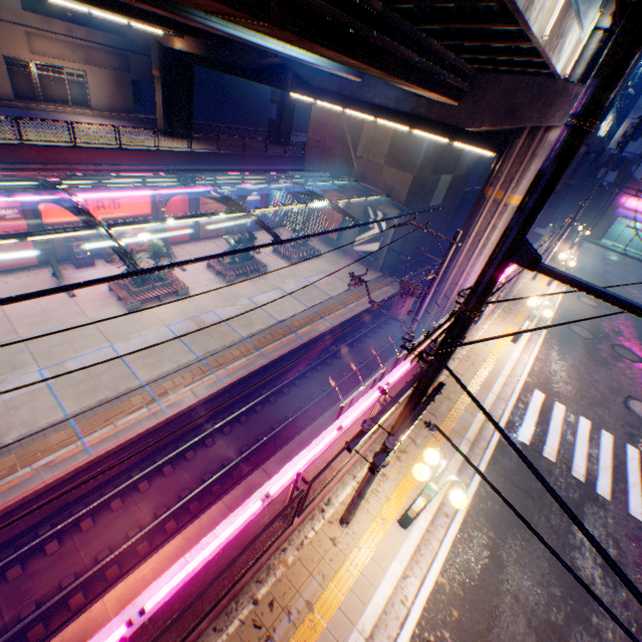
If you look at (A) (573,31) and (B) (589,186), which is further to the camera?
(B) (589,186)

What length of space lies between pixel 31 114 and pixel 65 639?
124 ft

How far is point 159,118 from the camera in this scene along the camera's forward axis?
100 feet

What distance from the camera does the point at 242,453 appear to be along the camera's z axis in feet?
49.3

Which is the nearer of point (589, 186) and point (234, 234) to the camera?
point (234, 234)

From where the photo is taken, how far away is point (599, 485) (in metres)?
9.20

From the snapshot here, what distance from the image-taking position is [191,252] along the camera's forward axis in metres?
26.7

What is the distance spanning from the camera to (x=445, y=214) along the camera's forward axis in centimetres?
3784

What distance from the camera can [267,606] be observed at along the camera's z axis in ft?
17.6

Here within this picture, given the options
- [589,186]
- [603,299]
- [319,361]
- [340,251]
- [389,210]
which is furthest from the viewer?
[589,186]

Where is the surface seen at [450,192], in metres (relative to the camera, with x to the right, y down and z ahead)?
(14.25, -14.14, 35.22)

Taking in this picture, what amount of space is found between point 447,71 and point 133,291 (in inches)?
768

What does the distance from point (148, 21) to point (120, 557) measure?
84.8ft

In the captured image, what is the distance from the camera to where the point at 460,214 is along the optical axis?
49875 mm

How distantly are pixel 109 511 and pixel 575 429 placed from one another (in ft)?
55.6

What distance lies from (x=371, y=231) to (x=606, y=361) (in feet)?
65.3

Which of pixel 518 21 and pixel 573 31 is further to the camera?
pixel 573 31

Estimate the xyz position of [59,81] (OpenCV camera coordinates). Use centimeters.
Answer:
(-2691, -2464, 3306)

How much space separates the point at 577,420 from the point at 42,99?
1912 inches

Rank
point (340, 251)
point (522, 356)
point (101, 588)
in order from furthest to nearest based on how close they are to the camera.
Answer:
point (340, 251), point (522, 356), point (101, 588)

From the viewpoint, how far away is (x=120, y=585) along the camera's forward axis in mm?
9641

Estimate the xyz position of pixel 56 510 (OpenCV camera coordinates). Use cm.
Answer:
(-971, 695, 1180)

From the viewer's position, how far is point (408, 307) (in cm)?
1438
